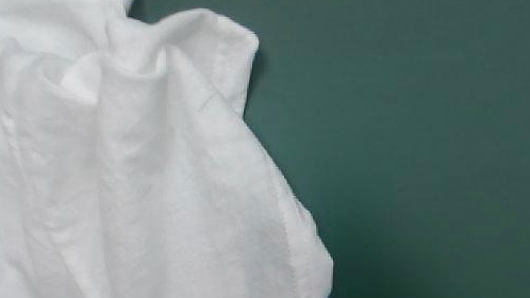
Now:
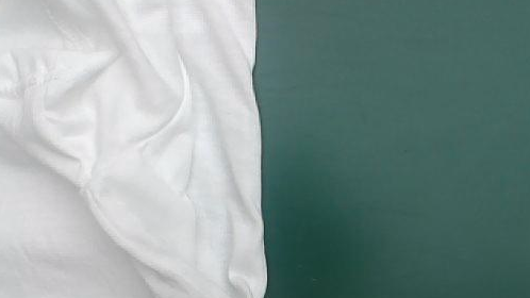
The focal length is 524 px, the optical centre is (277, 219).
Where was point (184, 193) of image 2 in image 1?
out of view
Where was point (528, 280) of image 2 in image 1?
out of view
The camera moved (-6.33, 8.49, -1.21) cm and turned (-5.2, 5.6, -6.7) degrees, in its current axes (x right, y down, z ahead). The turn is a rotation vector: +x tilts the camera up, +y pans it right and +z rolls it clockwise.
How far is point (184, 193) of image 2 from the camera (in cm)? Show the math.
Match in image 1: out of view, so can't triangulate
Depth by eye ≈ 24.1 cm
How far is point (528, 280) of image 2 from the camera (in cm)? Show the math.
Match in image 1: out of view, so can't triangulate
Depth by eye ≈ 25.0 cm
